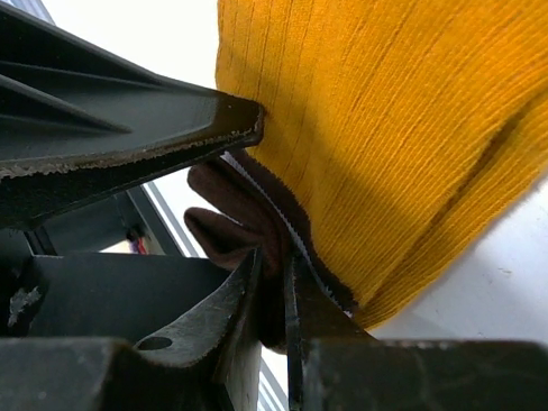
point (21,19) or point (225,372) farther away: point (21,19)
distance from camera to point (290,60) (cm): 10.9
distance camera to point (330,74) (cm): 9.9
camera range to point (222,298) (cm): 9.9
